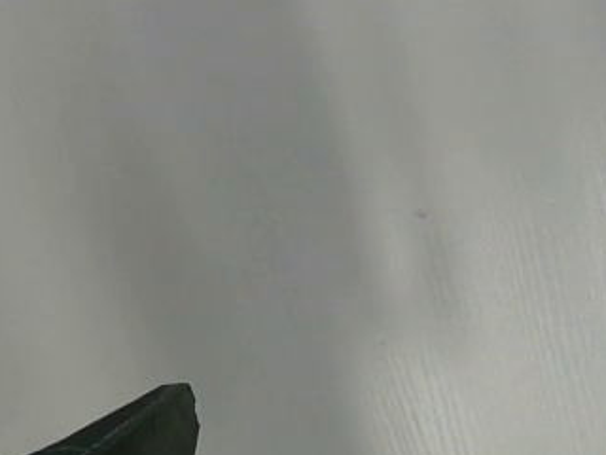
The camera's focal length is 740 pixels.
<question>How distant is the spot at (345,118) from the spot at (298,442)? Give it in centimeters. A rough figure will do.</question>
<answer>I'd say 15 cm.</answer>
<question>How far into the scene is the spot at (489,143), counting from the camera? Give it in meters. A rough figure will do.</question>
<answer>Somewhere near 0.34 m.</answer>
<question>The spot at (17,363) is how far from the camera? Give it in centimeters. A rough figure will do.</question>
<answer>About 35 cm from the camera.</answer>
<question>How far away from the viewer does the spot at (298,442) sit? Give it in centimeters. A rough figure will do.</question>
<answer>Roughly 35 cm.</answer>
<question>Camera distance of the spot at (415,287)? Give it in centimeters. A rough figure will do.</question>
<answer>The depth is 34 cm.</answer>
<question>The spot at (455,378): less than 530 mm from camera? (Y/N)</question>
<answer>Y</answer>
